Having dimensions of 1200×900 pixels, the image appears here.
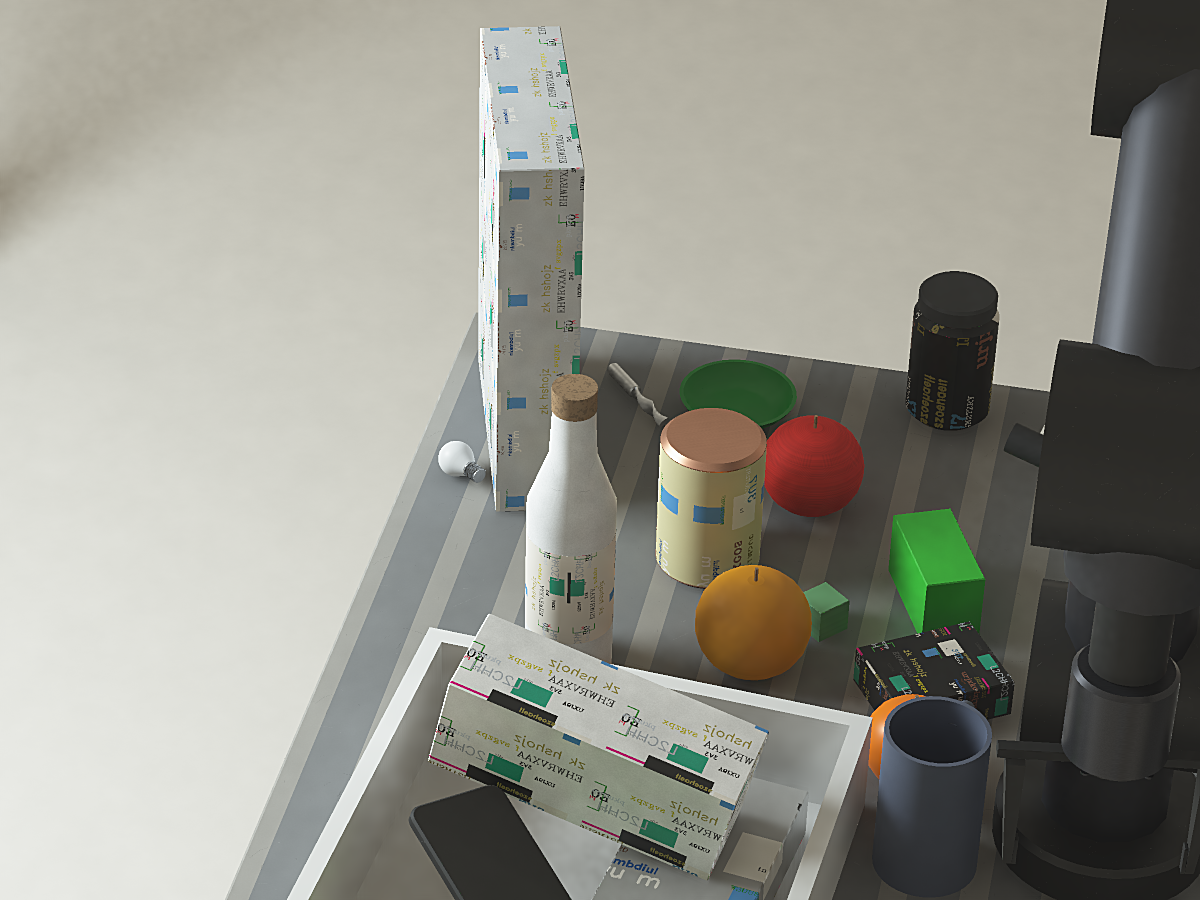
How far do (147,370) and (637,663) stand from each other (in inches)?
57.97

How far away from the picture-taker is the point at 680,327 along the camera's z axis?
393.3cm

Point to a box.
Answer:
(936,669)

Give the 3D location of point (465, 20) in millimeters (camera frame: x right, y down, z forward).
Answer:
(-166, -531, 4464)

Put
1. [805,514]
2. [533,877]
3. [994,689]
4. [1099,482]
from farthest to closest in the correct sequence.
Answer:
[805,514] → [994,689] → [533,877] → [1099,482]

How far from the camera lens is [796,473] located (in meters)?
2.576

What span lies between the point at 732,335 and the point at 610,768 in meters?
1.742

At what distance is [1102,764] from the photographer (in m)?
1.913

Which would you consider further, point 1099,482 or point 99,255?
point 99,255

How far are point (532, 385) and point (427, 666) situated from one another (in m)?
0.278

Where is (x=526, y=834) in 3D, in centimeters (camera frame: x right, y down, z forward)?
(-4.6, 23.8, 223.9)

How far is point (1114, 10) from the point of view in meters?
1.874

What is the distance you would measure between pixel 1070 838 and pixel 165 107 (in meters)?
2.242

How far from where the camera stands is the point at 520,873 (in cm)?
221.7

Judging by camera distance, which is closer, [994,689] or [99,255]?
[994,689]

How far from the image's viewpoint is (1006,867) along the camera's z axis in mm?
2323

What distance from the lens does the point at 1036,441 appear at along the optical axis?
2.494 m

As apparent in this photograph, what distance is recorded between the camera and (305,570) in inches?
140.65
